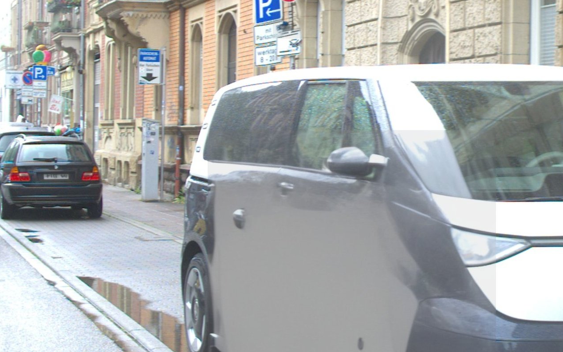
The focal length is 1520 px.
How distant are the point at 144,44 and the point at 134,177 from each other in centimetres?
561

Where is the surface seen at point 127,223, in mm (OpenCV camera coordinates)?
(-2459, 759, 24332)

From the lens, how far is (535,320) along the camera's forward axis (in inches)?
251

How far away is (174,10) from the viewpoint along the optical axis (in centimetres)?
3252

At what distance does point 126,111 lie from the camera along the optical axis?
138 feet

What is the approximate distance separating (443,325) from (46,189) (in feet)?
64.2

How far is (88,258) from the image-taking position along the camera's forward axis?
18212 mm

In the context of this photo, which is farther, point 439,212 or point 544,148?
point 544,148

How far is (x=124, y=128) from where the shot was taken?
41.8 m

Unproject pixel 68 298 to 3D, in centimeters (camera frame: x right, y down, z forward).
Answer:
(-195, 111, 1398)

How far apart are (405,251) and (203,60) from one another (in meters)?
24.6

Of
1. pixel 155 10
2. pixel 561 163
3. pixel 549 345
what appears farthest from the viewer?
pixel 155 10

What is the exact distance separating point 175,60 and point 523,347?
84.9ft

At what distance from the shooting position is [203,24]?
102 feet

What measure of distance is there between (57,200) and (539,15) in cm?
1235

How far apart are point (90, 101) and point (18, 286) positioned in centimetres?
3514

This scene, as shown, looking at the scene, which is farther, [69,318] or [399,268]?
[69,318]

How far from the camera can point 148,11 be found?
106ft

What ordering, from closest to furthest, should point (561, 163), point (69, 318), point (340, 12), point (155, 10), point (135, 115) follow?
point (561, 163) < point (69, 318) < point (340, 12) < point (155, 10) < point (135, 115)

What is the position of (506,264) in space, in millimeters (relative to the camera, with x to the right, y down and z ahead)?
(963, 375, 6486)

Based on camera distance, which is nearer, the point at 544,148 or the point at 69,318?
the point at 544,148

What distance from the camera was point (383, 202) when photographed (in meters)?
6.96

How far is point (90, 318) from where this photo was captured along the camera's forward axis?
12.5 m
